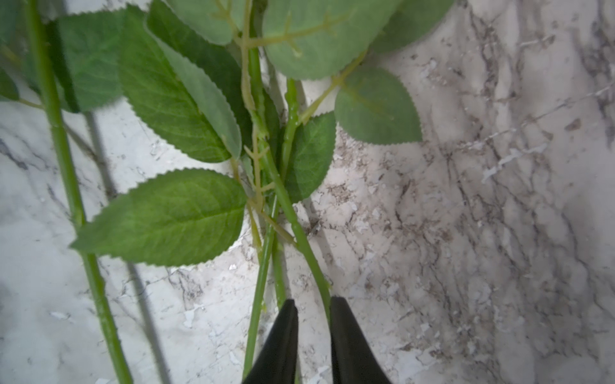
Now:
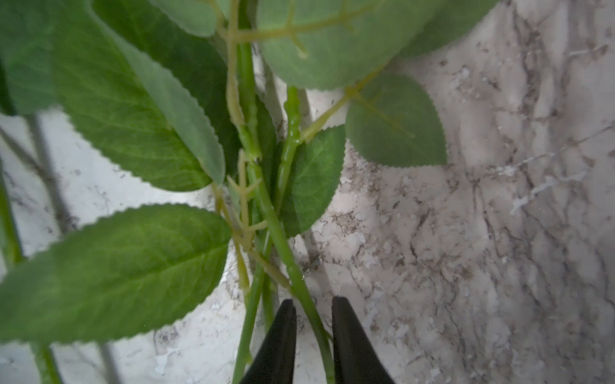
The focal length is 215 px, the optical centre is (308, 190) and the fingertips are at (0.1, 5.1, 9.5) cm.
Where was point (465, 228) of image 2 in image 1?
[442, 195]
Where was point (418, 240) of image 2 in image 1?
[402, 207]
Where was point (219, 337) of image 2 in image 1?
[237, 294]
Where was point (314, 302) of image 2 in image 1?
[317, 259]
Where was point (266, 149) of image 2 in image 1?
[272, 131]
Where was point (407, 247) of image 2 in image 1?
[393, 214]
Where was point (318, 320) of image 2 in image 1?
[320, 273]
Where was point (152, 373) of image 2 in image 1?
[181, 326]
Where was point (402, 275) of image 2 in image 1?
[390, 238]
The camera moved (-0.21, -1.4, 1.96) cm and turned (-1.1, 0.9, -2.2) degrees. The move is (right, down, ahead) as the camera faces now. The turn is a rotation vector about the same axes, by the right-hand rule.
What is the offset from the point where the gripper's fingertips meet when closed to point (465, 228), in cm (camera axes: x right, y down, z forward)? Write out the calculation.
Same point in image 1: (442, 195)
Lens distortion: small, but non-square pixels can throw off triangulation
Estimated depth ≈ 10.7 cm
Right of the camera ≈ 7.8 cm
Down from the camera ≈ 1.7 cm
Offset = (right, down, depth) - fingertips = (7.8, 1.7, 10.7) - (0.1, 5.1, 9.5) = (7.7, -3.4, 1.2) cm
Would the fingertips close on that exact spot? no
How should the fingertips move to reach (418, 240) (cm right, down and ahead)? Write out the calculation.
Same point in image 1: (402, 207)
Lens distortion: small
With the camera's turn undone = (402, 207) rotated by (1.1, -0.9, 2.2) degrees = (397, 206)
Shift in y = 206 - 240 = -34 px
Pixels from centre = 206 - 190 = 16 px
Depth = (focal length · move down - pixels from centre · move ahead) / shift = (215 · (-1.4) - 16 · 1.96) / (-34) = (-301 - 31.36) / (-34) = -332.36 / (-34) = 9.8 cm
Right of the camera ≈ 5.0 cm
Down from the camera ≈ 2.1 cm
Offset = (right, down, depth) - fingertips = (5.0, 2.1, 9.8) - (0.1, 5.1, 9.5) = (4.9, -3.0, 0.3) cm
Would the fingertips close on that exact spot? no
